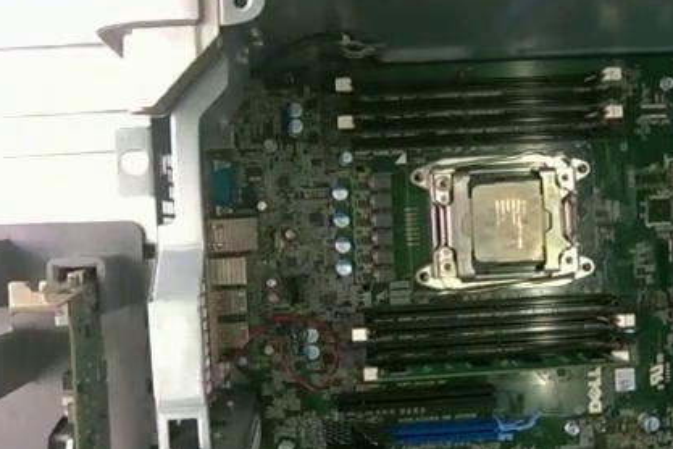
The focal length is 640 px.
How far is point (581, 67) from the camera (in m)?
0.354
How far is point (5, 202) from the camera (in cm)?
37.2
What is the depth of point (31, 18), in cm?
36.9
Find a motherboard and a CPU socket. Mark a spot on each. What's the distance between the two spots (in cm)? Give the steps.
Motherboard: at (446, 239), depth ≈ 35.4 cm
CPU socket: at (504, 207), depth ≈ 35.2 cm
Difference across the image ≈ 3.7 cm
Depth difference = 35.4 − 35.2 = 0.2 cm
Total distance = √(difference across the image² + depth difference²) = √(3.7² + 0.2²) = 3.7 cm
